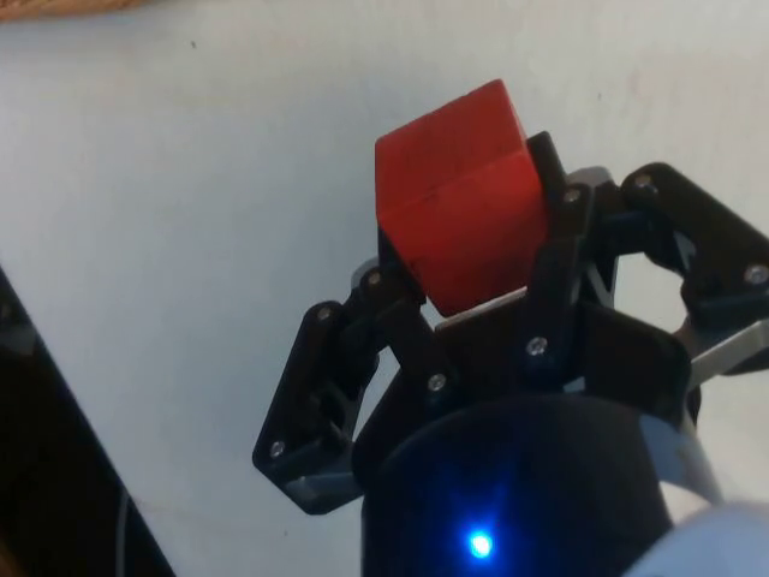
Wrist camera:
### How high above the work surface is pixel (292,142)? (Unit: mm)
roughly 0 mm

